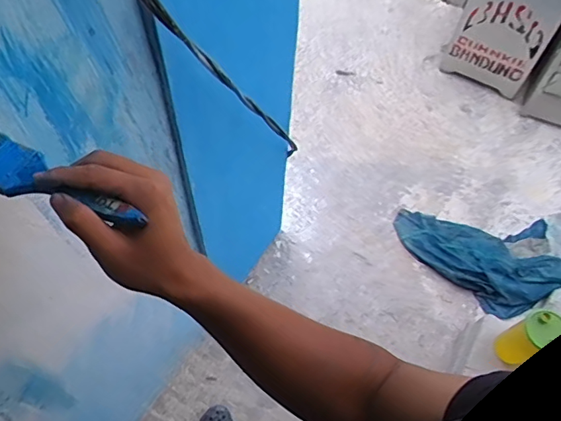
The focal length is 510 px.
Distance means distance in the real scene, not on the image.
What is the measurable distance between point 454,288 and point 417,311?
133mm

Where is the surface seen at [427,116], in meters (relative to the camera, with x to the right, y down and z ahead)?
(0.513, -0.327, 1.813)

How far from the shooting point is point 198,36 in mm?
929

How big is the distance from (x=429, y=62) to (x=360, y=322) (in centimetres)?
101.8

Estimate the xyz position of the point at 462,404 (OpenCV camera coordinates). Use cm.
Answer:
(13.1, 14.0, 37.6)

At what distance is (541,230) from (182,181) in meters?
1.226

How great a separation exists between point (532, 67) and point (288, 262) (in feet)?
3.225

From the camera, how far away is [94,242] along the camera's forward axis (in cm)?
37.3

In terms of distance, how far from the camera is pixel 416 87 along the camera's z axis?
1.867 metres

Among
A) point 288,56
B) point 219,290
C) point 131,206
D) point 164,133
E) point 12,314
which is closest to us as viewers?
point 131,206

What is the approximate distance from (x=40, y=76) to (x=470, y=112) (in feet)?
5.419

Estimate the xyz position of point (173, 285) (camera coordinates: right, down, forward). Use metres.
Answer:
(-0.087, 0.061, 0.411)

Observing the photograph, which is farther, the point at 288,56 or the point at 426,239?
the point at 426,239

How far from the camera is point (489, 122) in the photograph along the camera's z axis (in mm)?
1822

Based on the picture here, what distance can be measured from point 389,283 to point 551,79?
812 mm

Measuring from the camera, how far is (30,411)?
30.31 inches

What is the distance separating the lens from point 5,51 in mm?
411

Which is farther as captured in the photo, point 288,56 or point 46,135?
point 288,56

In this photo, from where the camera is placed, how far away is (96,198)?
379 millimetres

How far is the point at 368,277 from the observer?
1.574 m

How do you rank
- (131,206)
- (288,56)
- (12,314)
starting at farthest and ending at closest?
(288,56) → (12,314) → (131,206)

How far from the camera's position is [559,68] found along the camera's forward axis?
5.184ft

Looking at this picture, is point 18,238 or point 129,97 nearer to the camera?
point 18,238
